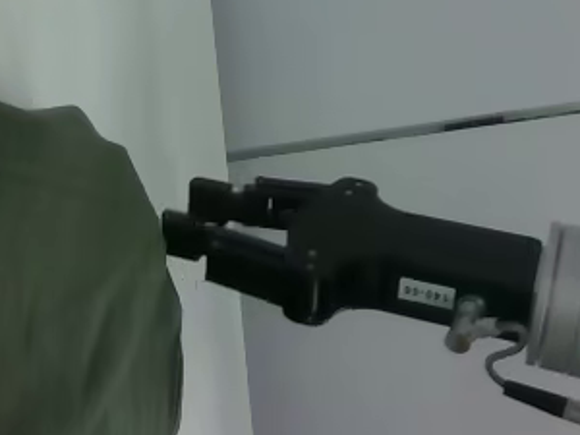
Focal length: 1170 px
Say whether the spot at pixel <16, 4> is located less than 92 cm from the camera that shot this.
Yes.

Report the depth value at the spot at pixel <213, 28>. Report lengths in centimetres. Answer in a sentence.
The camera is separated from the spot at pixel <213, 28> by 89.8 cm.

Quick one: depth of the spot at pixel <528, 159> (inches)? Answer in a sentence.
The camera sees the spot at pixel <528, 159> at a depth of 33.4 in.

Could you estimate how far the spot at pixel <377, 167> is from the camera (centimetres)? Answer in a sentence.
From the lens, the spot at pixel <377, 167> is about 86.7 cm away.

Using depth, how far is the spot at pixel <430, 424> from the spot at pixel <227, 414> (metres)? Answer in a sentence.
The distance separating the spot at pixel <430, 424> and the spot at pixel <227, 414> is roughly 0.158 m.

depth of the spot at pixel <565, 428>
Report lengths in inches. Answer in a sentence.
The spot at pixel <565, 428> appears at a camera distance of 32.7 in.

